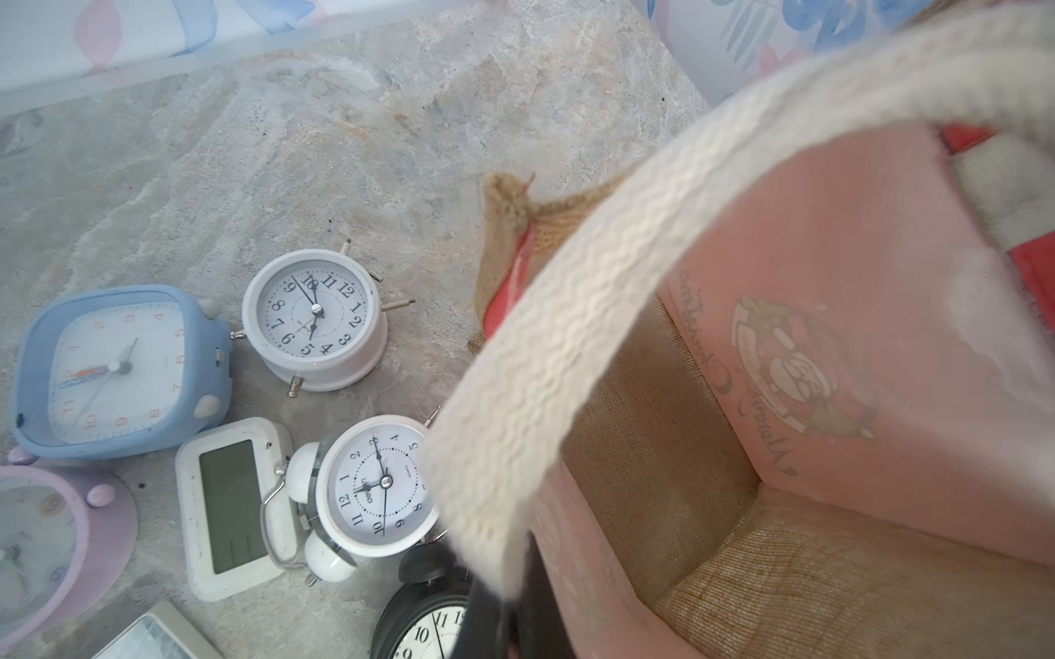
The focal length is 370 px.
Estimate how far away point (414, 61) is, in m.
0.375
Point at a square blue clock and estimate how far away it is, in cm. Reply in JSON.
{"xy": [122, 376], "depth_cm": 21.7}
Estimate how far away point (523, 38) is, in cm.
42.2
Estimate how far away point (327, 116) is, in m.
0.334
